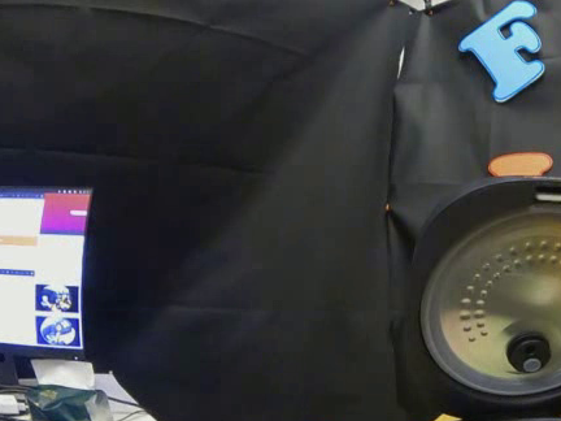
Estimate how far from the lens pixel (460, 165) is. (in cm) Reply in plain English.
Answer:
The depth at pixel (460, 165) is 92.6 cm.
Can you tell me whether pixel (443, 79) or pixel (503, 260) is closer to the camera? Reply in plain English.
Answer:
When pixel (443, 79) and pixel (503, 260) are compared by distance to the camera, the closer is pixel (503, 260).
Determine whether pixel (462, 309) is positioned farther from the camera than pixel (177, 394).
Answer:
No.
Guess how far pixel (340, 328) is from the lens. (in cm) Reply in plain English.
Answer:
The distance between the lens and pixel (340, 328) is 93.8 cm.
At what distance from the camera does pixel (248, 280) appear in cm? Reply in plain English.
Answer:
The distance between the camera and pixel (248, 280) comes out to 91.0 cm.
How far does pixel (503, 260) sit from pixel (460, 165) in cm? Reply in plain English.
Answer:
In the real scene, pixel (460, 165) and pixel (503, 260) are separated by 72.0 cm, point to point.
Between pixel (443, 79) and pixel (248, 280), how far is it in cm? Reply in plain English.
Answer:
The Euclidean distance from pixel (248, 280) to pixel (443, 79) measures 78.3 cm.
